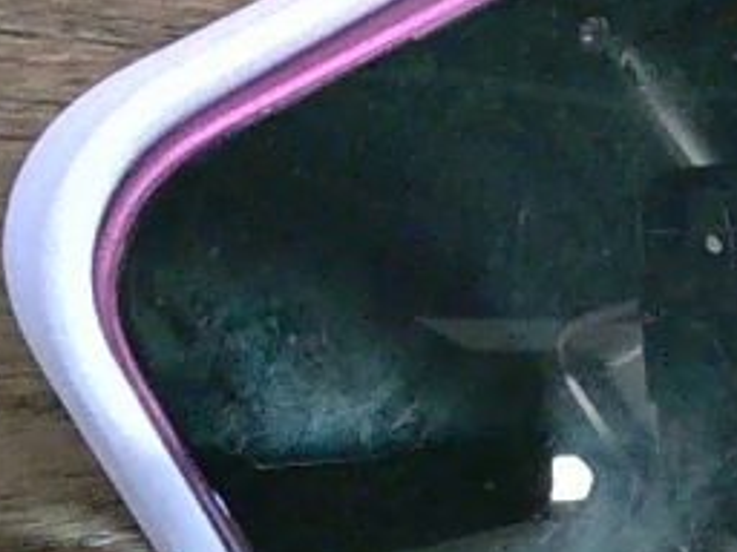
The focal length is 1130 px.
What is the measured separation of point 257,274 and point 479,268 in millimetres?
18

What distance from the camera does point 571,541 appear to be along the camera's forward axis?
0.329ft

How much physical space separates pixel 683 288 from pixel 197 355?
0.045 m

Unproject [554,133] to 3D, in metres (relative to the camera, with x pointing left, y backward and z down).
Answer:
(-0.015, -0.088, -0.011)

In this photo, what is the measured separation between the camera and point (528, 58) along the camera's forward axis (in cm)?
8.4

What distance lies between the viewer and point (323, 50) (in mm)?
80

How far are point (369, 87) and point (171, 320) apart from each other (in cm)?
2.1

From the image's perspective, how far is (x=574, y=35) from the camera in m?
0.086

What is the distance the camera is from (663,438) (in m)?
0.103

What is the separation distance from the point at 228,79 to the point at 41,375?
1.03 inches

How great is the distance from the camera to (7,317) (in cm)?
8.5

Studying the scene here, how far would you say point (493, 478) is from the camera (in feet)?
0.309

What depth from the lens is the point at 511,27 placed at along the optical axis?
0.083m

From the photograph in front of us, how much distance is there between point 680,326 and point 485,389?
0.022 meters

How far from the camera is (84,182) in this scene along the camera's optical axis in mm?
74

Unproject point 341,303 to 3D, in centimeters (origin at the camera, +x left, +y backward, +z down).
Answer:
(0.2, -8.3, 0.2)

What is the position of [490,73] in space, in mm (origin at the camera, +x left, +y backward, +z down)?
(-9, -83, -15)

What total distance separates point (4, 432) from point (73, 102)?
25mm
